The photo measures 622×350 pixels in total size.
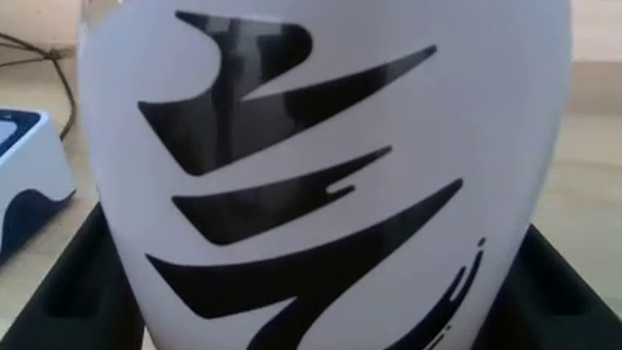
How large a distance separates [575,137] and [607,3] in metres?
0.184

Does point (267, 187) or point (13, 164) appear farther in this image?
point (13, 164)

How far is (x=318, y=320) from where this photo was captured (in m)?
0.071

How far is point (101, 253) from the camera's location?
91mm

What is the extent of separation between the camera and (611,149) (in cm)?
42.7

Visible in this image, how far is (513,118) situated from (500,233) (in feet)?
0.058

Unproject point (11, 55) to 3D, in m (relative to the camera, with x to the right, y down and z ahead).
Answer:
(-0.399, -0.159, 0.645)

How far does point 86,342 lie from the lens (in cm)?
7.2

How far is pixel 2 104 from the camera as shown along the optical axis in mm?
517

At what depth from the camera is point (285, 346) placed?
7.3 cm

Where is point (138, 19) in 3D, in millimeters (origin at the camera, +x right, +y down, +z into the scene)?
(-21, -19, 60)

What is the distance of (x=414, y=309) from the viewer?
2.91 inches

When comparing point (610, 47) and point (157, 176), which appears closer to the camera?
point (157, 176)

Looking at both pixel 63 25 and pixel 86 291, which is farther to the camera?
pixel 63 25

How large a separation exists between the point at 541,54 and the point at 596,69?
21.83 inches

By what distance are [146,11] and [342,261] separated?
40mm

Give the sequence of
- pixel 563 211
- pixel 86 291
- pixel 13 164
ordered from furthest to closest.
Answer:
pixel 563 211
pixel 13 164
pixel 86 291

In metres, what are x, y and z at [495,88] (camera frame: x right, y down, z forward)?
(0.022, -0.010, 0.064)

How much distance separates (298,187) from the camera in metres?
0.063

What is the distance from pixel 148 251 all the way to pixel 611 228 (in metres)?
0.352

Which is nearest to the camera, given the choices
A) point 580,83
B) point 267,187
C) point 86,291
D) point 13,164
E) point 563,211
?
point 267,187

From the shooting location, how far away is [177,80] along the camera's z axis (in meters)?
0.060
